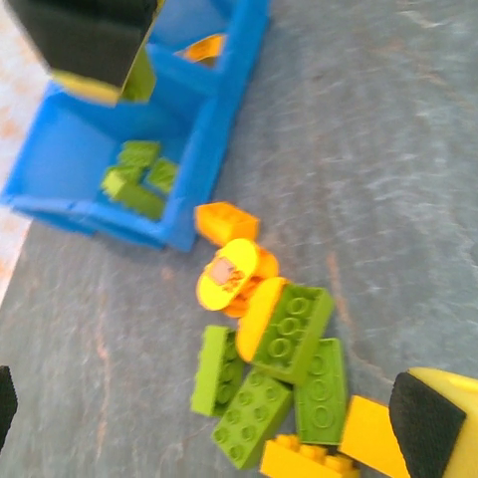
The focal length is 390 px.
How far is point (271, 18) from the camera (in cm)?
43.4
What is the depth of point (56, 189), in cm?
49.1
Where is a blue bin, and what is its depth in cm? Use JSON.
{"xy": [76, 138], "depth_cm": 50.3}
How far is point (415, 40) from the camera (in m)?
0.31
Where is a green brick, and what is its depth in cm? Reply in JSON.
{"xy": [321, 397], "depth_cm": 25.2}
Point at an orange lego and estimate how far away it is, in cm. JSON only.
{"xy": [288, 458], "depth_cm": 23.2}
